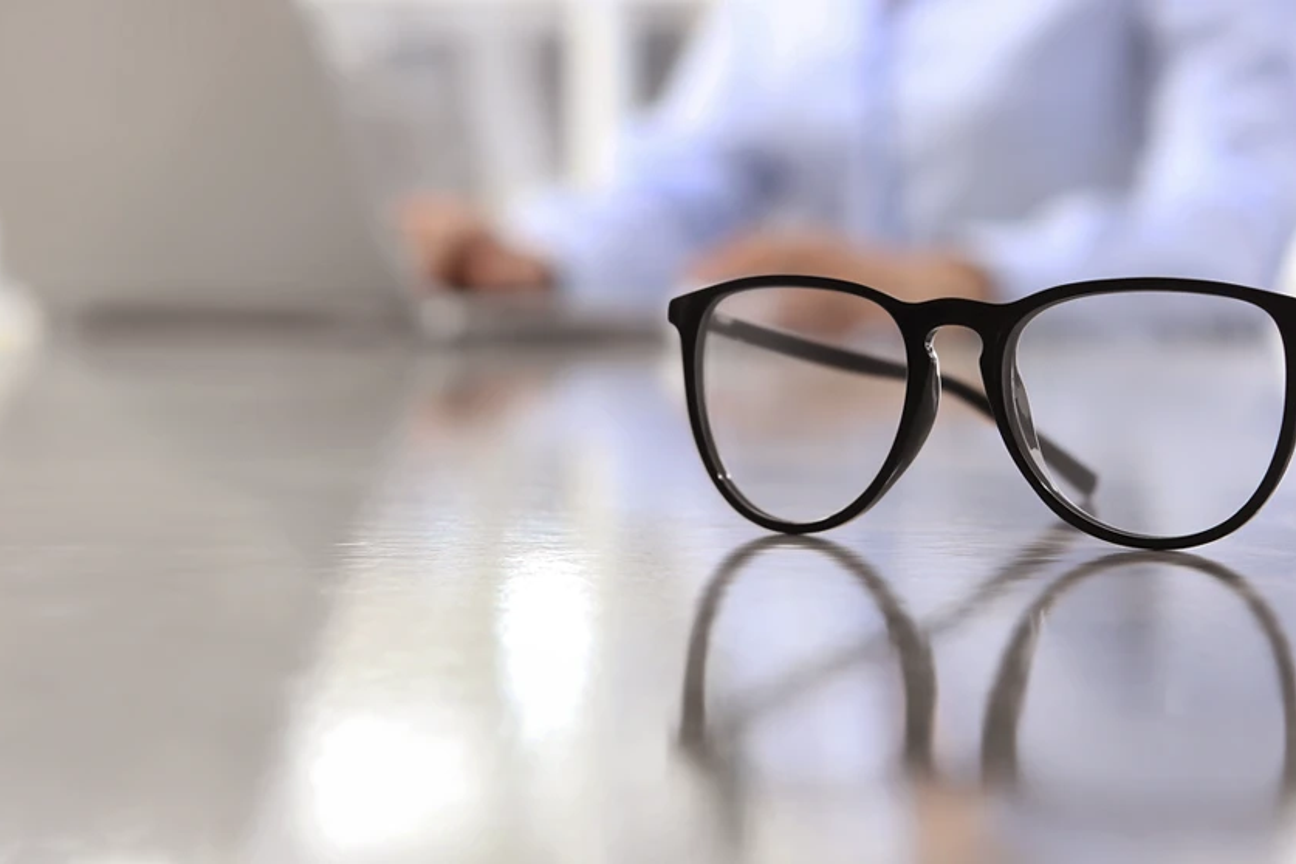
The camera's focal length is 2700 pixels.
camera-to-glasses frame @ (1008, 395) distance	484 mm.
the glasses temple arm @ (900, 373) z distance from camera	535 mm.
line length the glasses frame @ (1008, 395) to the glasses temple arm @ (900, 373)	52 mm.
